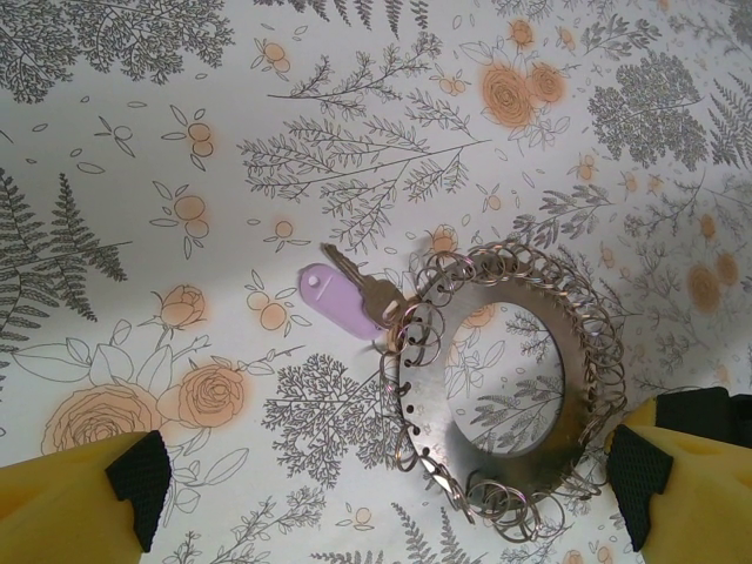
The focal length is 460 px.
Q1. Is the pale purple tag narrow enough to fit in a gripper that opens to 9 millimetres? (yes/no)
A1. No

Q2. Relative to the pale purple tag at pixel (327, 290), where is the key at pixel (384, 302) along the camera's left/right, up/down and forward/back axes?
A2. 28 millimetres right, 6 millimetres down and 12 millimetres forward

